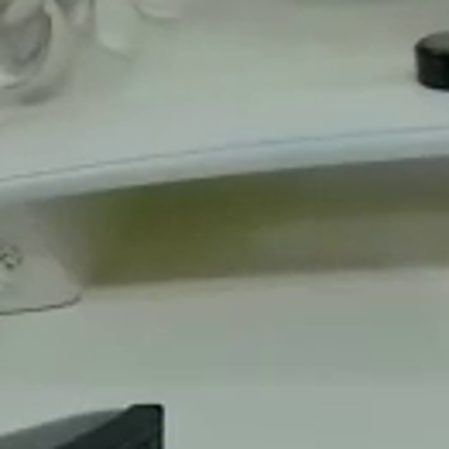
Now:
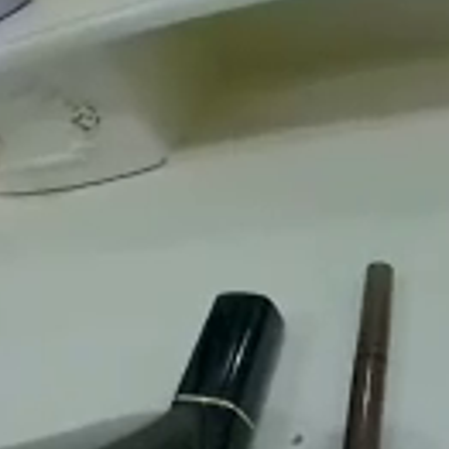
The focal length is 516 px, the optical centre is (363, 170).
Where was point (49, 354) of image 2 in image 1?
out of view
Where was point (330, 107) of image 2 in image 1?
[235, 263]
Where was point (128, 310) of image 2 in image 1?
hidden
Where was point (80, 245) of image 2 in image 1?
out of view
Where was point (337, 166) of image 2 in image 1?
[228, 325]
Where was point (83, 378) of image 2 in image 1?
out of view
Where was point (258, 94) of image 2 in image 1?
[176, 241]
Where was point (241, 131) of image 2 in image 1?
[153, 279]
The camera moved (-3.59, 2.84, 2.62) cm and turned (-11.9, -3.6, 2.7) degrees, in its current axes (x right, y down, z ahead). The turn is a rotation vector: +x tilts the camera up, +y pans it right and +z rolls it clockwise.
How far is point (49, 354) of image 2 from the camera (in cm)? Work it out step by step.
Match in image 1: out of view, so can't triangulate
Estimated depth ≈ 17.5 cm
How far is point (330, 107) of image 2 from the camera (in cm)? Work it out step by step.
Match in image 1: (235, 263)
Lens distortion: small
With the camera's turn undone = (235, 263) rotated by (11.9, 3.6, -2.7) degrees = (273, 159)
Disparity in x = 273 − 330 = -57 px
Pixels from centre = 273 − 363 = -90 px
Depth = (focal length × move right − pixels from centre × move ahead) / disparity = (516 × (-3.59) − (-90) × 2.62) / (-57) = (-1852.44 − (-235.8)) / (-57) = -1616.64 / (-57) = 28.4 cm
